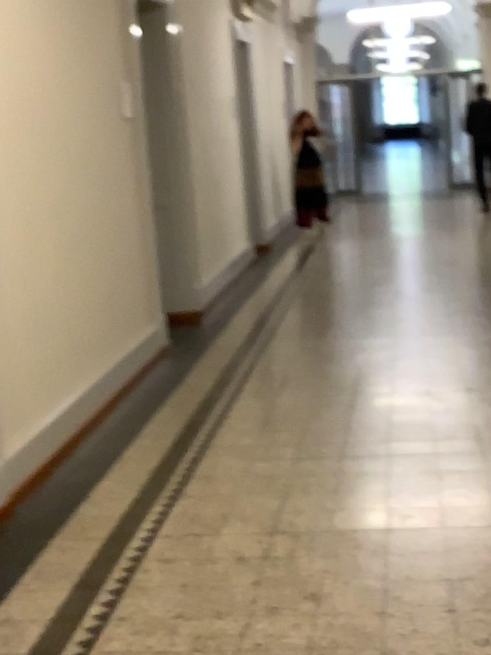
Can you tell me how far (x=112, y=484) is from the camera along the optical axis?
173 inches

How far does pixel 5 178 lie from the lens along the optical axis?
14.7ft

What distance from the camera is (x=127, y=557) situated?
12.1 feet

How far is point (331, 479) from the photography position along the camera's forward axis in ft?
13.9

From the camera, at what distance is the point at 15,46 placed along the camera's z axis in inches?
180

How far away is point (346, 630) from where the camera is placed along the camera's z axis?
303 centimetres

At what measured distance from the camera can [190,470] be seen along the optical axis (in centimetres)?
448

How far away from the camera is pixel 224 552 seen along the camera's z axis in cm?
363
